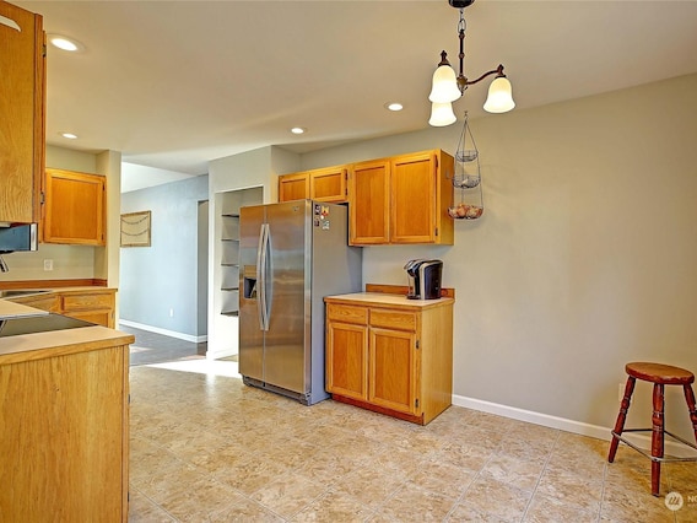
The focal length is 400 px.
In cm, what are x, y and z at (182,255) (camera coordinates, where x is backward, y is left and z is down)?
(-646, 261, -9)

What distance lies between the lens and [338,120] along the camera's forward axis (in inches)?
138

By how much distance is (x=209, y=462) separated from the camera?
254 cm

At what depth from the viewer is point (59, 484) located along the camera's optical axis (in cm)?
149

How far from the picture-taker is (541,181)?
307 centimetres

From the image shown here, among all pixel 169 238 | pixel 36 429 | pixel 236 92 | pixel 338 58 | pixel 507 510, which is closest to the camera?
pixel 36 429

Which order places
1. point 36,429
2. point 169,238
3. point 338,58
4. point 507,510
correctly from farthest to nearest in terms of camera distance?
point 169,238, point 338,58, point 507,510, point 36,429

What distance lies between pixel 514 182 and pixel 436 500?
2351 millimetres

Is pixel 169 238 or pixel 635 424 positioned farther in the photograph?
pixel 169 238

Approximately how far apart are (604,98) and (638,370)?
1.86 m

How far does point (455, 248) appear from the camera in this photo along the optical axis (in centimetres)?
349

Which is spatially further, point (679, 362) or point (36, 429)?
point (679, 362)

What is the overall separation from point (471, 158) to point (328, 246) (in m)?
1.44

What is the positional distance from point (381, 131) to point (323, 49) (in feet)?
4.98

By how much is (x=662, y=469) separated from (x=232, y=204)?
4859 mm

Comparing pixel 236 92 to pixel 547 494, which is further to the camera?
pixel 236 92

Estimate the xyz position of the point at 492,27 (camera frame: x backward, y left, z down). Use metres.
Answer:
(-2.05, -0.74, -1.20)

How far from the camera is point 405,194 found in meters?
3.43

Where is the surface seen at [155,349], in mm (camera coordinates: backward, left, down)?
(-5730, 2681, 1220)

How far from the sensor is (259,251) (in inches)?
150

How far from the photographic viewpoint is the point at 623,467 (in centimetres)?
241

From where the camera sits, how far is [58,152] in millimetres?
4520

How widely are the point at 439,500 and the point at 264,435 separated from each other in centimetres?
136
